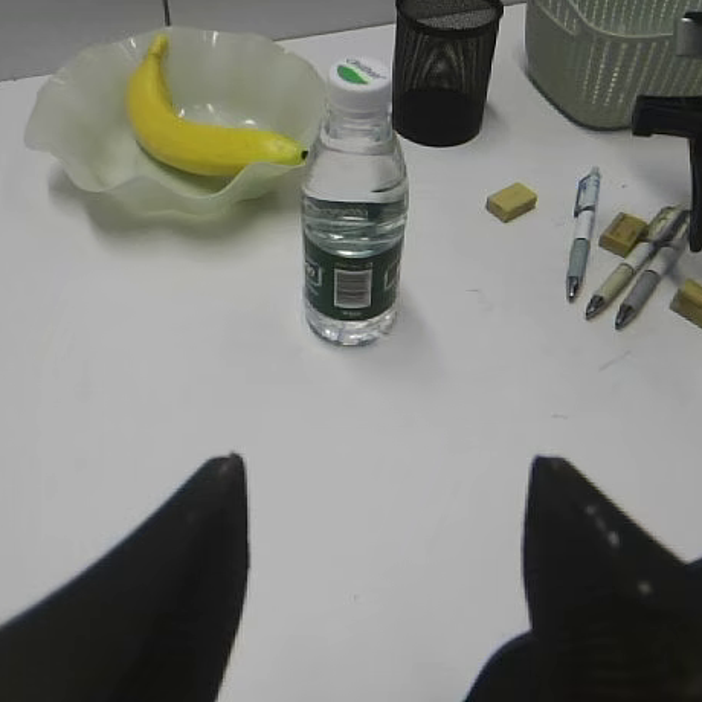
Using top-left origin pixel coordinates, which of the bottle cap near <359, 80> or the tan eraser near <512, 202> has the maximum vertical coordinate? The tan eraser
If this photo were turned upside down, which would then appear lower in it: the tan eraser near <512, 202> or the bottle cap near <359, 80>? The bottle cap
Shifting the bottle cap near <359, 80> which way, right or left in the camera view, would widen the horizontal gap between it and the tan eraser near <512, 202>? Left
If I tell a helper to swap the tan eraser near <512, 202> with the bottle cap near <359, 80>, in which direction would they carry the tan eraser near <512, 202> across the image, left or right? Left
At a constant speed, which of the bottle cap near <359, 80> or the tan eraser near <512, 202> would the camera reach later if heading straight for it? The tan eraser
